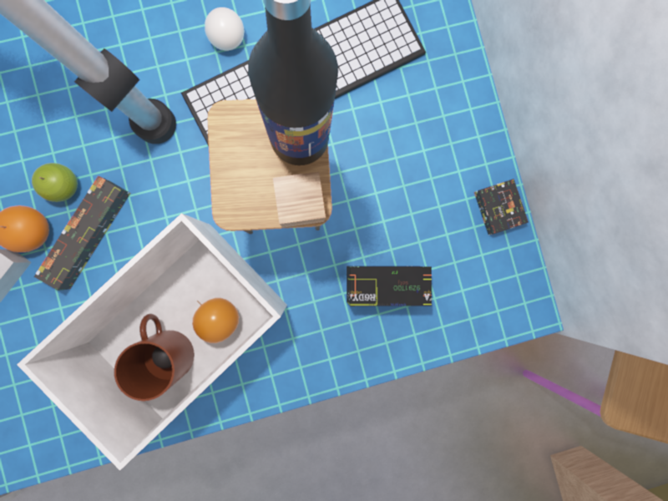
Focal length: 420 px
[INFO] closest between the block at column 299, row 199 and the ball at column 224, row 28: the block
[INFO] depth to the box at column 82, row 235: 28.1 inches
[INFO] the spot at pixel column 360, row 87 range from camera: 31.0 inches
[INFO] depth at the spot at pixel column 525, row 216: 30.3 inches
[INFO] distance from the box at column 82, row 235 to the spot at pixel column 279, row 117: 20.3 inches
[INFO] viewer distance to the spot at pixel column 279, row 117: 14.6 inches
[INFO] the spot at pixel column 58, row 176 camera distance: 27.5 inches
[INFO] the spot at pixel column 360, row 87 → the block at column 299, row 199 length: 15.7 inches
